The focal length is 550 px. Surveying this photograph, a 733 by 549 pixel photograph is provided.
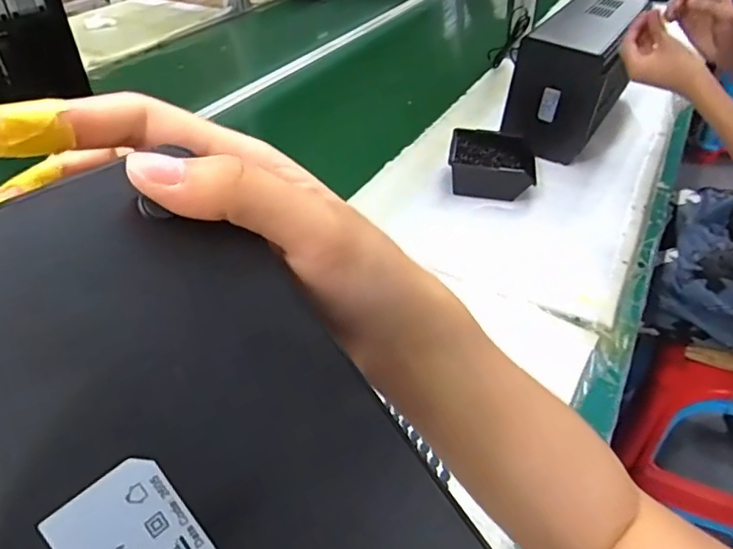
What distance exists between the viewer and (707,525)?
3.620 ft

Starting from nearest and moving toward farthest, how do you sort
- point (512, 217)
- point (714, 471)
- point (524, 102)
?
point (512, 217) → point (524, 102) → point (714, 471)

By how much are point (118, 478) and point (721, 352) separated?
100.5cm

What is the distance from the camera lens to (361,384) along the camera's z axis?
0.166 meters

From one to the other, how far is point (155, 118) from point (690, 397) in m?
1.079

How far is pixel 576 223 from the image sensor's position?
79.4 cm

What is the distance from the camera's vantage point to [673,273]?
2.873 ft

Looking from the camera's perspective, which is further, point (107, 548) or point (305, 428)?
point (305, 428)

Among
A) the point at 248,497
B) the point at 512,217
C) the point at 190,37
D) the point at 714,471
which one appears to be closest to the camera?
the point at 248,497

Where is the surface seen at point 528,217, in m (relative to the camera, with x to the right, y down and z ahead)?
(0.243, -0.087, 0.819)

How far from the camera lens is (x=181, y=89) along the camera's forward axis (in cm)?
140.8

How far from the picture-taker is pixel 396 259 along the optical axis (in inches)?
8.04

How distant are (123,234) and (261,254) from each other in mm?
38

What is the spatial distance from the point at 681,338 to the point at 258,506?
0.946m

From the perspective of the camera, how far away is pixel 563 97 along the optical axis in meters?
0.859

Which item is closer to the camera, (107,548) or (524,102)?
(107,548)

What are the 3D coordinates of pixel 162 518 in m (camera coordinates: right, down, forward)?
(-0.047, 0.056, 0.130)

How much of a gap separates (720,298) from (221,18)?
144.3 centimetres

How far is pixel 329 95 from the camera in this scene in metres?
1.539

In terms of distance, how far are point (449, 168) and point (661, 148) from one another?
0.459 m

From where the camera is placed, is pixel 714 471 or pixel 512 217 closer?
pixel 512 217

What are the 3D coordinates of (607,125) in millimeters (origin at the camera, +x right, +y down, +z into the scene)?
(436, -270, 975)

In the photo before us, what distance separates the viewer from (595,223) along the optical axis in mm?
793
